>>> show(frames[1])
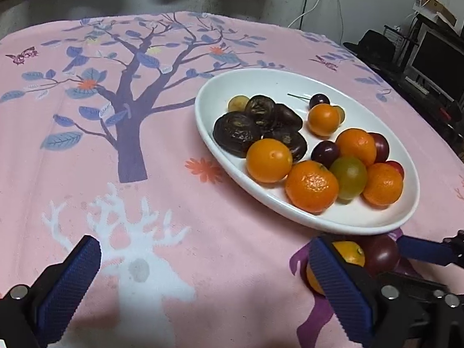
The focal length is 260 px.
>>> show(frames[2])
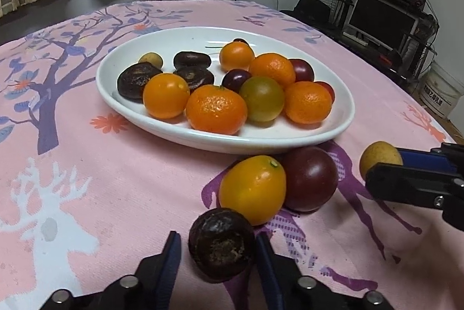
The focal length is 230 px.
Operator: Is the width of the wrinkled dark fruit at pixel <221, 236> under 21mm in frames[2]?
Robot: Nope
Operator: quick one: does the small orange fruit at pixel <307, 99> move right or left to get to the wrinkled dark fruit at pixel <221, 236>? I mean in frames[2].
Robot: Left
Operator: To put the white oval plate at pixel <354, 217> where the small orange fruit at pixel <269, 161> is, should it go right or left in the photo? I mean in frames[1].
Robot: Left
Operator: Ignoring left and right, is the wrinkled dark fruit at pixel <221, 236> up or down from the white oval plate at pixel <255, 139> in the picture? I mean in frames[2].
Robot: Down
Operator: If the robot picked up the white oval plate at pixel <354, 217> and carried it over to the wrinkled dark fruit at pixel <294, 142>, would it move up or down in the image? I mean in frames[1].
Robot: Up
